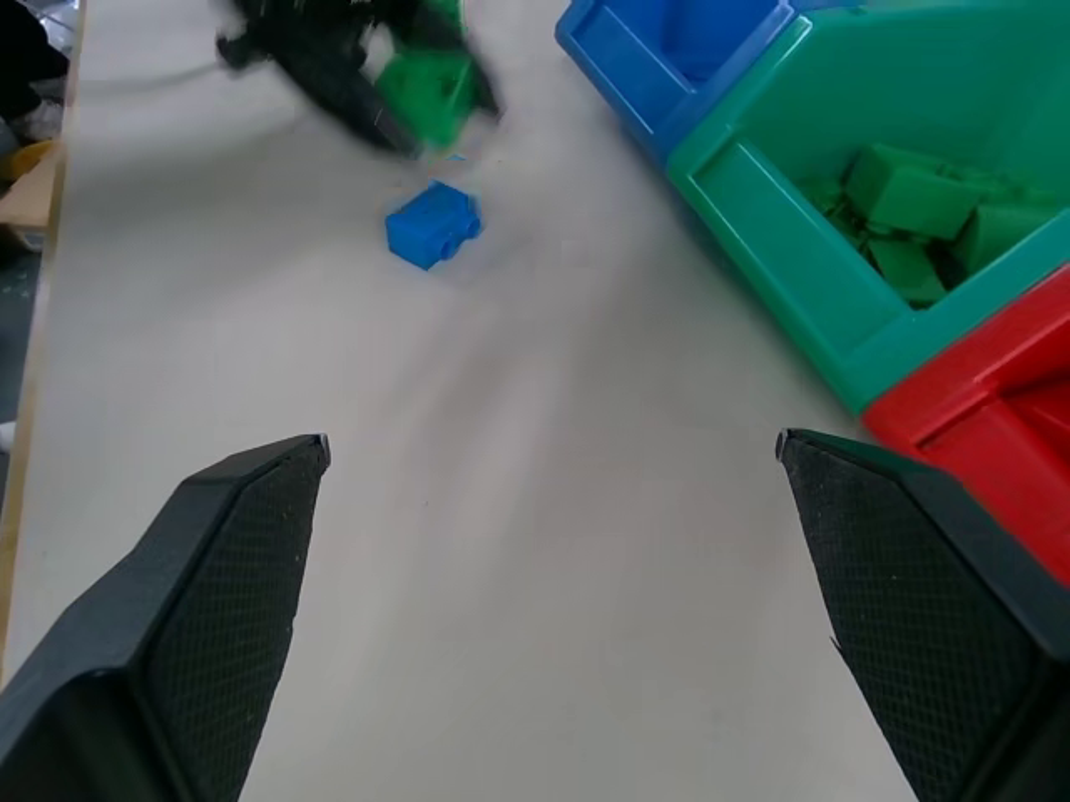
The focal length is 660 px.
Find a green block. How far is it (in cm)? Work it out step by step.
Location: (905, 191)
Edges: (904, 231), (922, 155)
Apparent size = sqrt((922 - 904)^2 + (231 - 155)^2) = 78 px
Physical size ≈ 3.1 cm
Depth = focal length * physical size / apparent size = 660 * 3.1 / 78 = 26.2 cm
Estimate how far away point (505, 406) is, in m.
0.216
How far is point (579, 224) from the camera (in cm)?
27.3
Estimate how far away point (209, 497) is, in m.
0.072
